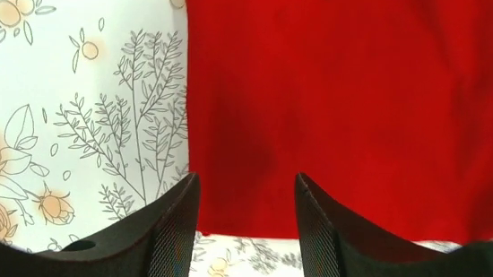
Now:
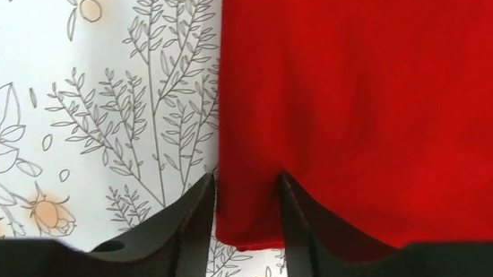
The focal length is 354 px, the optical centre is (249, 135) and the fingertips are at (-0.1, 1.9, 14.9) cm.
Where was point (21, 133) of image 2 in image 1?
[34, 142]
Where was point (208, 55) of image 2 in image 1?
[177, 83]
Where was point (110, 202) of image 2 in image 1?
[102, 196]
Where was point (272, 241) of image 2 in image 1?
[233, 228]
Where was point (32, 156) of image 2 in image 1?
[42, 160]
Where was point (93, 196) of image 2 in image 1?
[89, 192]
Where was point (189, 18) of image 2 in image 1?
[163, 56]
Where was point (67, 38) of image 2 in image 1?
[72, 71]
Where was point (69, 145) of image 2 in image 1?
[71, 151]
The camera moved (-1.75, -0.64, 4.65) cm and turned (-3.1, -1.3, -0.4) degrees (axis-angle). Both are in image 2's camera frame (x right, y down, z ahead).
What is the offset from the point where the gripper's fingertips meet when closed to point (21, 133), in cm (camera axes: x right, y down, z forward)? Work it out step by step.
Same point in image 1: (34, 142)
Lens distortion: small
With the camera's turn undone = (34, 142) rotated by (3.1, 1.3, 0.4) degrees = (45, 121)
Parallax in x = 45 - 21 = 24 px
Pixels from centre = 45 - 249 = -204 px
Depth = (focal length * move right - pixels from centre * move ahead) / parallax = (354 * (-1.75) - (-204) * 4.65) / 24 = (-619.5 - (-948.6)) / 24 = 329.1 / 24 = 13.7 cm
Right of the camera ≈ -9.0 cm
Down from the camera ≈ -0.1 cm
Offset = (right, down, depth) - fingertips = (-9.0, -0.1, 13.7) - (-0.1, 1.9, 14.9) = (-8.9, -2.0, -1.2) cm
Between the fingers? no
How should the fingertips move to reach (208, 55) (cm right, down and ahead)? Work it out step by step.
Same point in image 1: (177, 83)
Lens distortion: small
With the camera's turn undone = (177, 83) rotated by (3.1, 1.3, 0.4) degrees = (185, 63)
Parallax in x = 185 - 208 = -23 px
Pixels from centre = 185 - 249 = -64 px
Depth = (focal length * move right - pixels from centre * move ahead) / parallax = (354 * (-1.75) - (-64) * 4.65) / (-23) = (-619.5 - (-297.6)) / (-23) = -321.9 / (-23) = 14.0 cm
Right of the camera = (x - centre x) * depth / focal length = (208 - 249) * 14.0 / 354 = -1.6 cm
Down from the camera = (y - centre y) * depth / focal length = (55 - 135) * 14.0 / 354 = -3.2 cm
Offset = (right, down, depth) - fingertips = (-1.6, -3.2, 14.0) - (-0.1, 1.9, 14.9) = (-1.5, -5.1, -0.9) cm
Between the fingers? no
